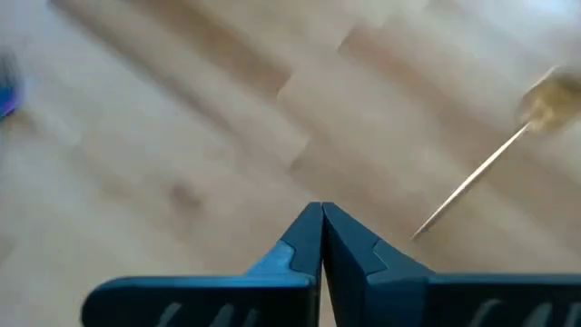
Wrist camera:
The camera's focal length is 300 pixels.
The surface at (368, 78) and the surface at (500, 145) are 0.14 m apart.
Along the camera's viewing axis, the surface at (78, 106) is 0.27 m out.
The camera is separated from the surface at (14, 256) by 0.25 m.
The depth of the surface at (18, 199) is 0.25 m.
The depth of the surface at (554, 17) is 0.30 m.
